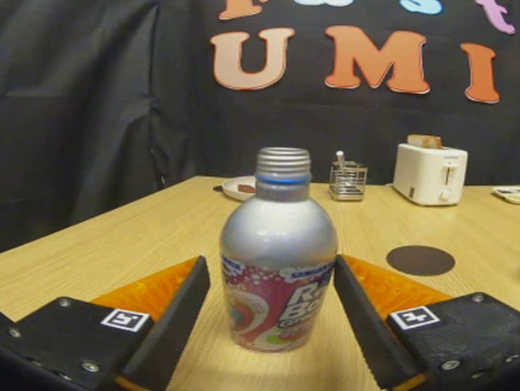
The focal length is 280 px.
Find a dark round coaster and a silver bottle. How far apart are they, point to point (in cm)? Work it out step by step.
Dark round coaster: at (420, 260), depth ≈ 30.5 cm
Silver bottle: at (278, 247), depth ≈ 12.4 cm
Offset in the image plane ≈ 22.5 cm
Depth offset = 30.5 - 12.4 = 18.1 cm
Total distance = √(offset in the image plane² + depth offset²) = √(22.5² + 18.1²) = 28.9 cm
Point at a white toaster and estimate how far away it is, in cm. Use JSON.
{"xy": [430, 173], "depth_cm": 51.1}
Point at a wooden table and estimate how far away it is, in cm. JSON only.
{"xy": [111, 238], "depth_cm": 35.2}
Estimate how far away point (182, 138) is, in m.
1.040
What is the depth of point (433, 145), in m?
0.547
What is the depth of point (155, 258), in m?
0.311
